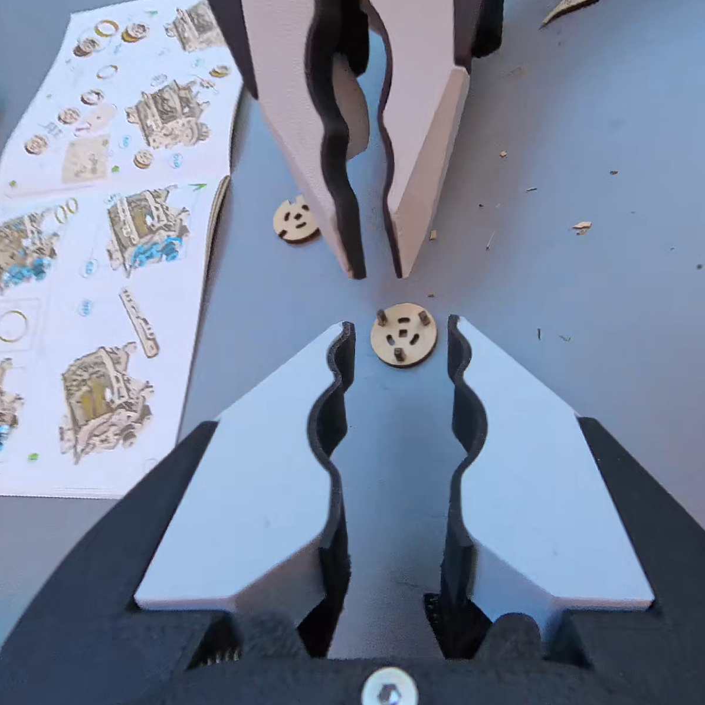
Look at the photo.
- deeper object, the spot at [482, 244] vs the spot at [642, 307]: The spot at [482, 244]
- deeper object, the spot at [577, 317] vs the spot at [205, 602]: The spot at [577, 317]
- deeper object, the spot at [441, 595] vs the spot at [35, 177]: The spot at [35, 177]
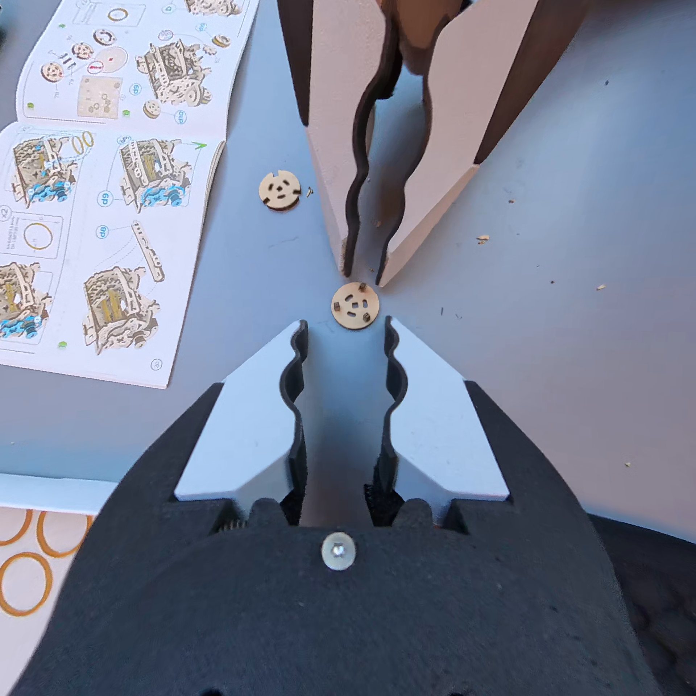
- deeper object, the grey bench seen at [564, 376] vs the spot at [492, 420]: The grey bench seen at [564, 376]
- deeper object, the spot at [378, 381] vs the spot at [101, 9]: The spot at [101, 9]
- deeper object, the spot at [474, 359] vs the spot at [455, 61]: The spot at [474, 359]
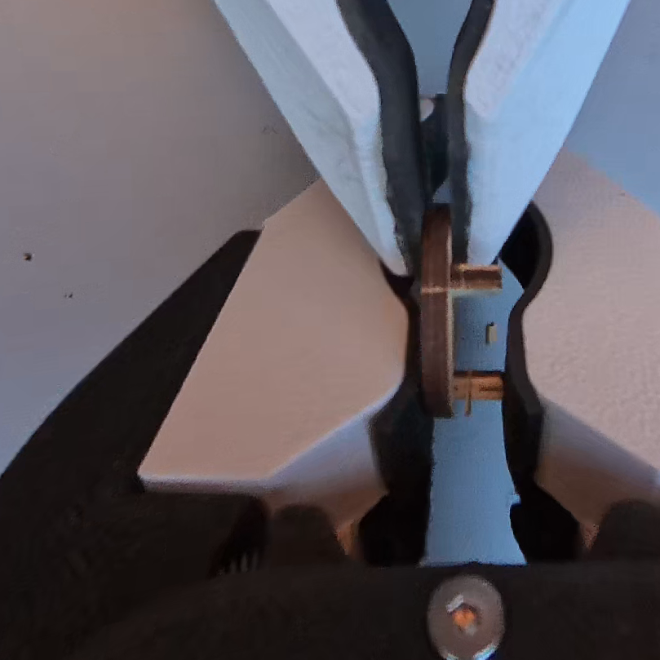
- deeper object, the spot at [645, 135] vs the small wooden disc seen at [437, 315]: The spot at [645, 135]
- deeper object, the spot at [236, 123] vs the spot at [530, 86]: The spot at [236, 123]
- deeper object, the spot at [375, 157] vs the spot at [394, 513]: The spot at [394, 513]
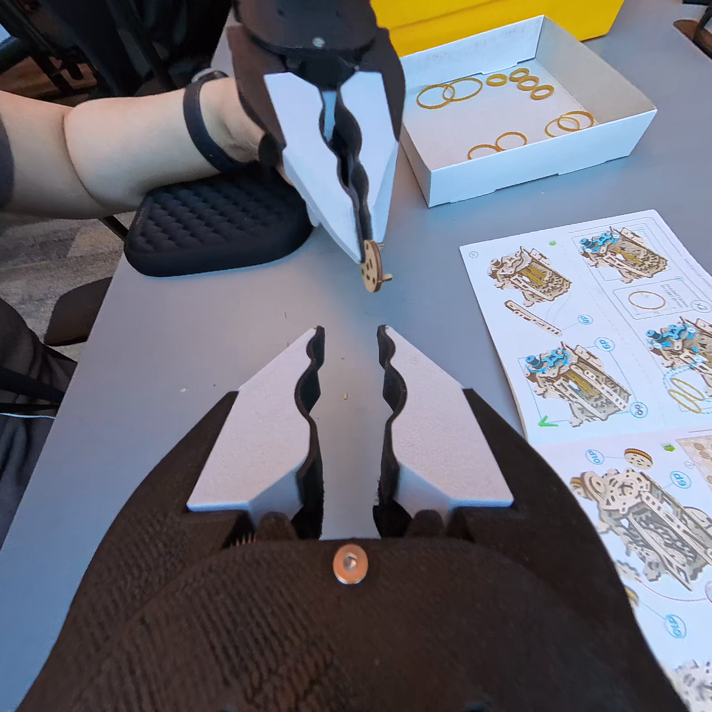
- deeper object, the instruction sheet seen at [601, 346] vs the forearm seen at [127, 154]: The forearm
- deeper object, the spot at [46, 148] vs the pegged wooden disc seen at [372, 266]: The spot at [46, 148]
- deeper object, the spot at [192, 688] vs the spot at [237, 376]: The spot at [237, 376]
